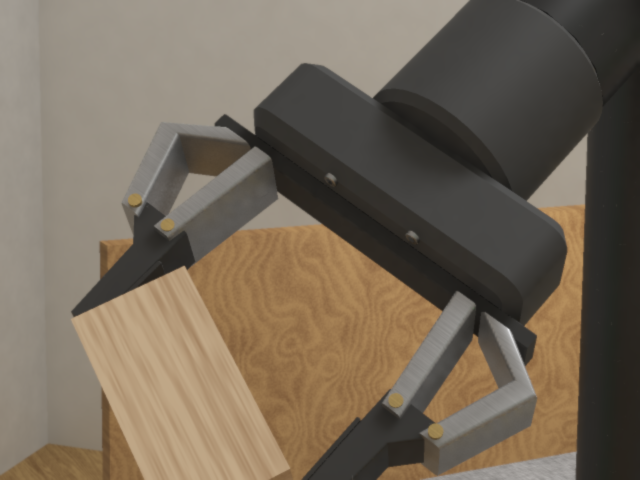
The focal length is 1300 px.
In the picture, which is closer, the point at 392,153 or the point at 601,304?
the point at 392,153

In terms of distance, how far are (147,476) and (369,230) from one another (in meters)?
0.110

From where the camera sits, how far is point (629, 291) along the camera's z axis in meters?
0.636

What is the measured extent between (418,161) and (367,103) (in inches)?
1.11

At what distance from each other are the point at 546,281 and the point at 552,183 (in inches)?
114.18

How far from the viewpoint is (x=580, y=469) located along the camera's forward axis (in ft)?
2.238

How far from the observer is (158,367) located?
1.250 feet

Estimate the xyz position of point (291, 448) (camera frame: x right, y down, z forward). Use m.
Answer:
(-0.024, 0.177, 1.102)

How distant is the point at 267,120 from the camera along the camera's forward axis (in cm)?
43.2

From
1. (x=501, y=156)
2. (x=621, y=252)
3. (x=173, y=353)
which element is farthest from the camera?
(x=621, y=252)

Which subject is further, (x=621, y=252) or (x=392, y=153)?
(x=621, y=252)

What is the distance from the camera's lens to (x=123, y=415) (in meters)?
0.374

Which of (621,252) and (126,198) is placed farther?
(621,252)

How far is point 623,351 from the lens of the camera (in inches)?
25.37

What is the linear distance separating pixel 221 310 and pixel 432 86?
0.647 meters

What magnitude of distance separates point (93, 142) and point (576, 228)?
2.594 meters

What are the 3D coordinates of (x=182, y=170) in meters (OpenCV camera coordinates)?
(-0.048, -0.024, 0.451)

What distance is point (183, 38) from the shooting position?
3.487 meters

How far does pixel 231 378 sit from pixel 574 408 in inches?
35.70

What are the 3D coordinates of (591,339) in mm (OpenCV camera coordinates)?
(137, 50, 656)

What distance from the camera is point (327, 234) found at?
1078 millimetres

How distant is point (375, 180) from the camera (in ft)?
1.363

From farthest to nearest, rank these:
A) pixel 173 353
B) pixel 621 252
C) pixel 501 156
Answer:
pixel 621 252, pixel 501 156, pixel 173 353
